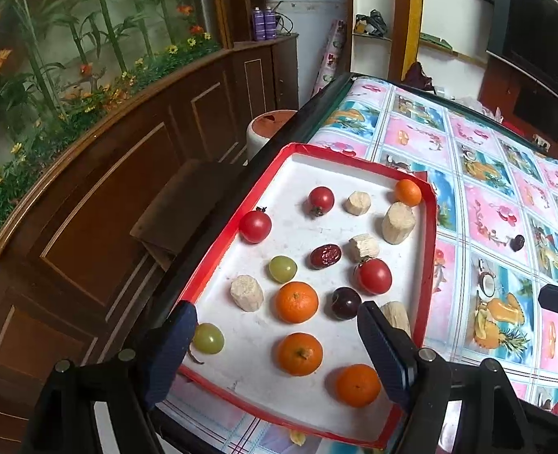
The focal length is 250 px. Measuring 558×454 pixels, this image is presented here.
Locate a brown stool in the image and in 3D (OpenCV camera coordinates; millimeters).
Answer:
(186,201), at (-273, -76, 702)

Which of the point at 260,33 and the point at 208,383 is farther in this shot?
the point at 260,33

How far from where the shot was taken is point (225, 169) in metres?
0.782

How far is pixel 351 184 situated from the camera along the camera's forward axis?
1.012ft

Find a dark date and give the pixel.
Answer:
(517, 242)

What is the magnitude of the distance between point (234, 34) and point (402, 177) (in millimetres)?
1375

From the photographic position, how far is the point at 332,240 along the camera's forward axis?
257 mm

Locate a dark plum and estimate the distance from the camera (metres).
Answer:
(345,303), 0.193 metres

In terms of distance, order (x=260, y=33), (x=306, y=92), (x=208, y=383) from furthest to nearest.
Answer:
(x=306, y=92) → (x=260, y=33) → (x=208, y=383)

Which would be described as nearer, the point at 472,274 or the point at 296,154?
the point at 472,274

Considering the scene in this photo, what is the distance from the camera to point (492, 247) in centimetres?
24.0

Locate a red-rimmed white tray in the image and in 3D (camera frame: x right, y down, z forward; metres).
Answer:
[215,270], at (-0.061, 0.041, 0.231)

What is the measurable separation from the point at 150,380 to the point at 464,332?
26.4cm

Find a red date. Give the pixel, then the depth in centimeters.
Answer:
[325,255], 22.9 centimeters

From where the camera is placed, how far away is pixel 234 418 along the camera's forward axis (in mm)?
151

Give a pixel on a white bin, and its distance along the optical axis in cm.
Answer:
(267, 128), 83.2 cm

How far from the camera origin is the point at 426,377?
0.057 m

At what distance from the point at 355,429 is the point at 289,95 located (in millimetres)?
1728

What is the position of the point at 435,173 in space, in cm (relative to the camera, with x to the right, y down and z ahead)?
(24.2, -8.5, 32.7)

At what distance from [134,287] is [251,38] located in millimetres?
1422

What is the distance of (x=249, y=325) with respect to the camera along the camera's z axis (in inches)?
8.12

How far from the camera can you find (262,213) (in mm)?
255

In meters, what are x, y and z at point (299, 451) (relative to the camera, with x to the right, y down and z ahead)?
(0.016, 0.169, 0.132)
